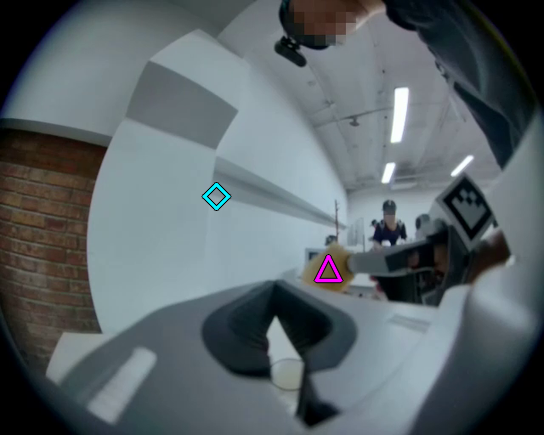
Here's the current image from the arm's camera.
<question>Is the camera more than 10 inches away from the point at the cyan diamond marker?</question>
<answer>Yes.</answer>
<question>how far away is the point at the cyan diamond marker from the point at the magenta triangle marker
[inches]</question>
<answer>Approx. 26.7 inches.</answer>
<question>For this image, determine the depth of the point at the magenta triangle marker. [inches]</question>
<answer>Approx. 6.0 inches.</answer>
